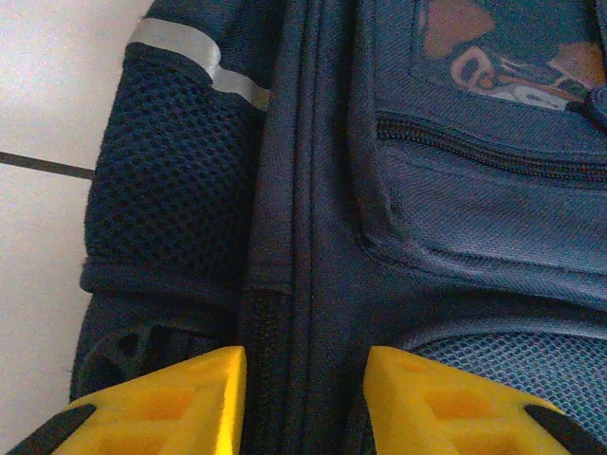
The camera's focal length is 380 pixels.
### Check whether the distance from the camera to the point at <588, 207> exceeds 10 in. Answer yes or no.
no

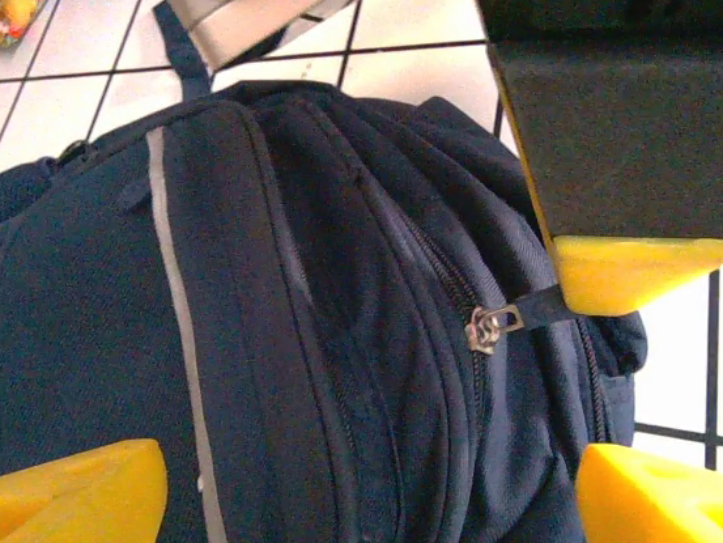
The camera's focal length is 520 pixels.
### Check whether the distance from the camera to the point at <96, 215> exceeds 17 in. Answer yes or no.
no

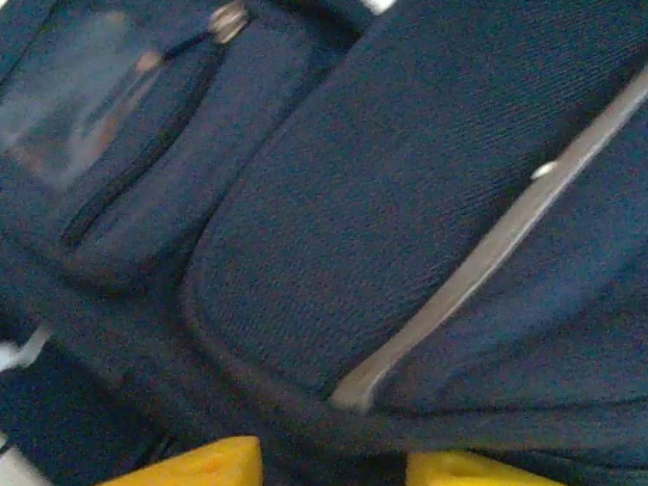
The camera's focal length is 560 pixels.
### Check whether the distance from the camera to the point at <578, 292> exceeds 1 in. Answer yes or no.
yes

